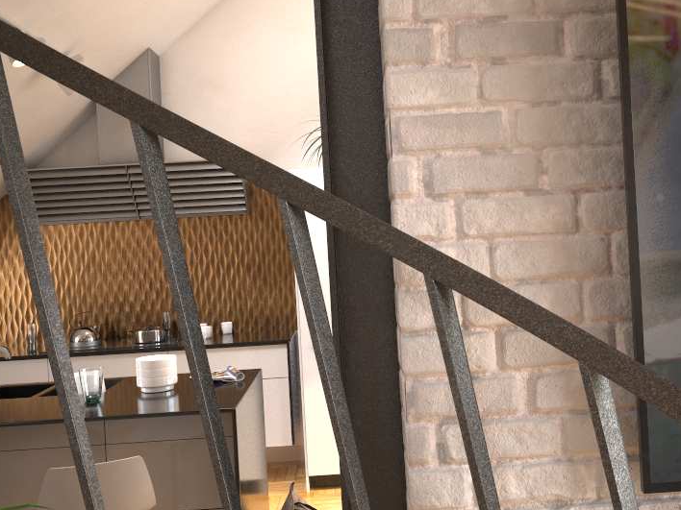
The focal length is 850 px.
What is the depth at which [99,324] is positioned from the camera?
20.1 ft

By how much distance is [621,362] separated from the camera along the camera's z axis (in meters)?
1.15

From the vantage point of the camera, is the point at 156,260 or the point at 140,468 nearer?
the point at 140,468

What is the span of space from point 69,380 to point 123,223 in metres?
4.94

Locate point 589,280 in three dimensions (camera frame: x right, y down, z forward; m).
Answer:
(0.40, 0.04, 1.36)

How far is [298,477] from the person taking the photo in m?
5.68

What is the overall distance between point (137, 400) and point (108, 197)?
2535 millimetres

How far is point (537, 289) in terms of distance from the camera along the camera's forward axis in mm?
1362

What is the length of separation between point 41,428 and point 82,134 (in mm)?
2866

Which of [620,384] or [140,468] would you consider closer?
[620,384]

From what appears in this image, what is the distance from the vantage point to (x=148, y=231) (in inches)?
240

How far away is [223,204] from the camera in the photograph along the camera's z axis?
597 centimetres

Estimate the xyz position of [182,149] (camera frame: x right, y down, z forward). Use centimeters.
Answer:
(-112, -75, 609)

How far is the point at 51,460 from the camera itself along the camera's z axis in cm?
379

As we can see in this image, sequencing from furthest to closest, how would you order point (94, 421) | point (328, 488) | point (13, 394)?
point (328, 488)
point (13, 394)
point (94, 421)

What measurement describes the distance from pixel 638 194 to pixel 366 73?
1.73ft

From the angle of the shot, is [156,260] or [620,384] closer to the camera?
[620,384]

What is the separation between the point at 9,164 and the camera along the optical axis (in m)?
1.27

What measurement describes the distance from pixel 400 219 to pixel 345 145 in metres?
0.23

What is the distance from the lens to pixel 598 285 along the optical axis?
1362mm

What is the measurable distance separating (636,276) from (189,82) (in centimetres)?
519

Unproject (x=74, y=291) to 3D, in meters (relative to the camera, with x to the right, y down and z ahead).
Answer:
(-1.87, 0.25, 6.12)

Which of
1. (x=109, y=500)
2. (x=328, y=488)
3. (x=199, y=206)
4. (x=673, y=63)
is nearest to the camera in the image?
(x=673, y=63)
